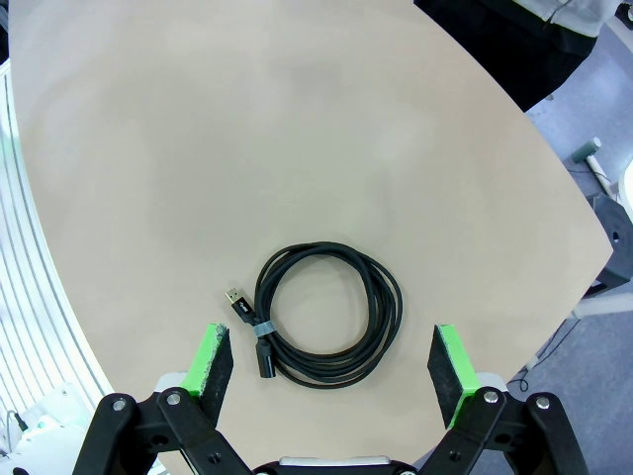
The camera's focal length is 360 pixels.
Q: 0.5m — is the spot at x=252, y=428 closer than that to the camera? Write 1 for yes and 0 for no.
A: 1
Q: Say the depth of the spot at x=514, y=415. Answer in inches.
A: It's about 3.5in away.
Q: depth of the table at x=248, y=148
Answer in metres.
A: Looks like 0.373m.
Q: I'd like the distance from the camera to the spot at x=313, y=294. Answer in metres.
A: The depth is 0.342m.
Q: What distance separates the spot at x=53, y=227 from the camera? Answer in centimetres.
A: Roughly 34.5cm.
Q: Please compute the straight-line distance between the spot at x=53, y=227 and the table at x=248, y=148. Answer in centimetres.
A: Straight line: 25.5cm.
